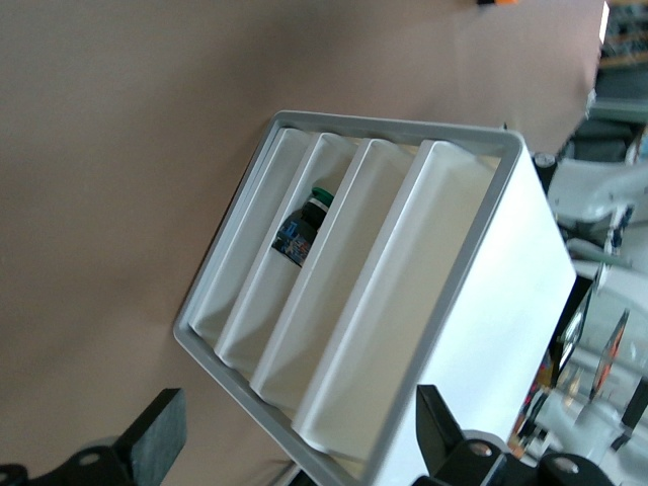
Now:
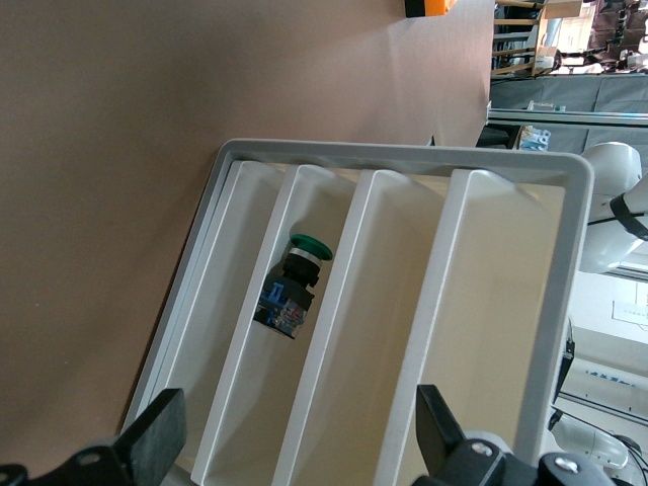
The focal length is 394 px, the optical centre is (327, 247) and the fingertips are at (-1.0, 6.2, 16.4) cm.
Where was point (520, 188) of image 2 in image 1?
[481, 159]
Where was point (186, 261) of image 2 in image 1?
[235, 203]
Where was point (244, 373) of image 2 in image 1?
[261, 286]
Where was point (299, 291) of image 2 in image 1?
[308, 230]
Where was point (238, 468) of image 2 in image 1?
[247, 358]
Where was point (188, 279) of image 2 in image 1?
[235, 215]
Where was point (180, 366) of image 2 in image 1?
[222, 278]
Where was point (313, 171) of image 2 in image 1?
[333, 138]
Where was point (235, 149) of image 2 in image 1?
[283, 118]
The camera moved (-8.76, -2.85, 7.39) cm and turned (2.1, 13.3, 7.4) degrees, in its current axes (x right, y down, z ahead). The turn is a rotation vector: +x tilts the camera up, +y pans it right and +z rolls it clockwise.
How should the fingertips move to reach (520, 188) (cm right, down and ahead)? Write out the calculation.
Match in image 1: (481, 159)
Lens distortion: small
Without the rotation = (481, 159) rotated by (-2.1, -13.3, -7.4) degrees = (372, 166)
Shift in x = 372 - 520 = -148 px
Pixels from centre = 372 - 327 = 45 px
Depth = (focal length * move right - pixels from centre * move ahead) / shift = (394 * (-8.76) - 45 * 7.39) / (-148) = (-3451.44 - 332.55) / (-148) = -3783.99 / (-148) = 25.6 cm
Right of the camera ~ 12.7 cm
Down from the camera ~ -3.8 cm
Offset = (right, down, depth) - fingertips = (12.7, -3.8, 25.6) - (-1.0, 6.2, 16.4) = (13.7, -10.0, 9.2) cm
Would closing now pinch that exact spot? no
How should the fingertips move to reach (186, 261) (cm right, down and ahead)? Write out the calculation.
Match in image 1: (235, 203)
Lens distortion: small
Without the rotation = (235, 203) rotated by (-2.1, -13.3, -7.4) degrees = (127, 234)
Shift in x = 127 - 186 = -59 px
Pixels from centre = 127 - 327 = -200 px
Depth = (focal length * move right - pixels from centre * move ahead) / shift = (394 * (-8.76) - (-200) * 7.39) / (-59) = (-3451.44 - (-1478)) / (-59) = -1973.44 / (-59) = 33.4 cm
Right of the camera = (x - centre x) * depth / focal length = (186 - 327) * 33.4 / 394 = -12.0 cm
Down from the camera = (y - centre y) * depth / focal length = (261 - 247) * 33.4 / 394 = 1.2 cm
Offset = (right, down, depth) - fingertips = (-12.0, 1.2, 33.4) - (-1.0, 6.2, 16.4) = (-11.0, -5.0, 17.0) cm
Would closing now pinch that exact spot? no
